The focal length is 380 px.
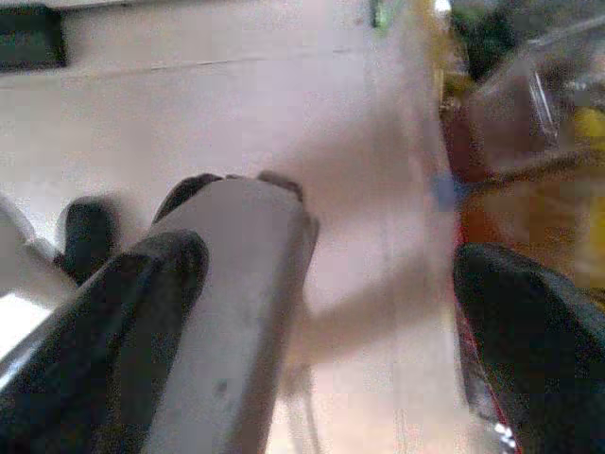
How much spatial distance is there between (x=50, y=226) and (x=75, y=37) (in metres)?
0.264

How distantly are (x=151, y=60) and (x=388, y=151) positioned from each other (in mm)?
361

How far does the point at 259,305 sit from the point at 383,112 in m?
0.496

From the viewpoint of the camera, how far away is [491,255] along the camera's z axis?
0.280ft

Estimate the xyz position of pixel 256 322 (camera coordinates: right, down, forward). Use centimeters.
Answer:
(-1.4, 3.0, 11.5)

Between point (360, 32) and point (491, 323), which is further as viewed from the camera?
point (360, 32)

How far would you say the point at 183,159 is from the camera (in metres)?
0.541

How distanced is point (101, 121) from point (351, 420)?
59.3 centimetres

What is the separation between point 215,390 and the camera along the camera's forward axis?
0.096 m

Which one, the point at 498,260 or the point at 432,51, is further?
the point at 432,51

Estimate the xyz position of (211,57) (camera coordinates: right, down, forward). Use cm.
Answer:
(-13.1, -23.5, 54.1)

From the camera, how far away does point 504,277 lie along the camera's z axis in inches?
3.15

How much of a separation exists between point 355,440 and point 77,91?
0.676 metres

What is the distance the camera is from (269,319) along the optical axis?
0.120 m

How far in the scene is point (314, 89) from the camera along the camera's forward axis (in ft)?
1.821

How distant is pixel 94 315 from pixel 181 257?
0.086 ft

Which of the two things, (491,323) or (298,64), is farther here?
(298,64)

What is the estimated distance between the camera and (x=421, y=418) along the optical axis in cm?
62.5

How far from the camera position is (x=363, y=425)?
24.62 inches

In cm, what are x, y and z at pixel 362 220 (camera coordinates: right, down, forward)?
(9.0, -0.3, 58.2)

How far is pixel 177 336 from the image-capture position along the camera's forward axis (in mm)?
84
